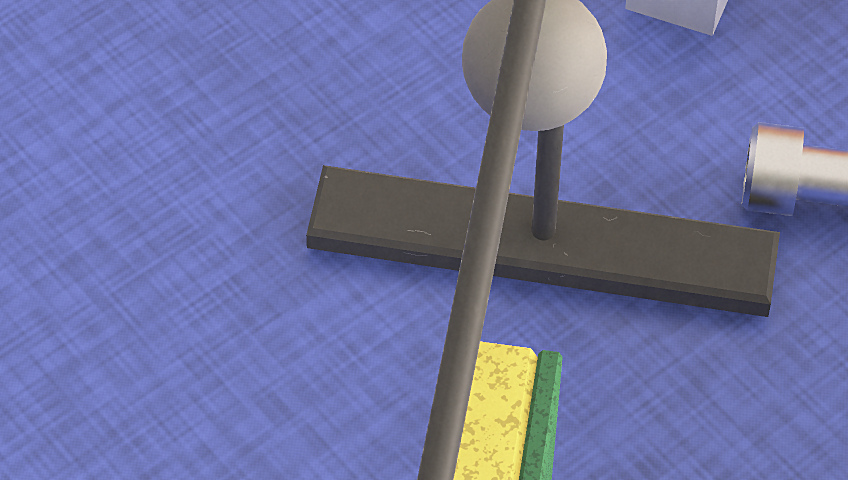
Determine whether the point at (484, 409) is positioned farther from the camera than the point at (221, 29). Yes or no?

No.

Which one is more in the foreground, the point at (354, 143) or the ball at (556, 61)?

The ball at (556, 61).

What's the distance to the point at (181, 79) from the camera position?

Approx. 102.3 cm.

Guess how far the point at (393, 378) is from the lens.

Approx. 95.3 cm.

